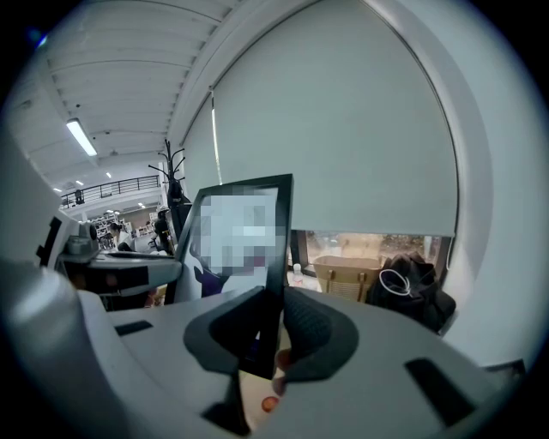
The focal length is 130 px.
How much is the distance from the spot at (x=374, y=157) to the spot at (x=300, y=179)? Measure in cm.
Approximately 38.7 cm.
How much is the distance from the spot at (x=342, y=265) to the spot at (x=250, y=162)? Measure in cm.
Approximately 91.6 cm.
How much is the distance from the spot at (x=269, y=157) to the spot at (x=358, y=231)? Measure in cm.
Approximately 69.3 cm.
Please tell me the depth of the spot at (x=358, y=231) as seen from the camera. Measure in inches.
Approximately 21.9 in.
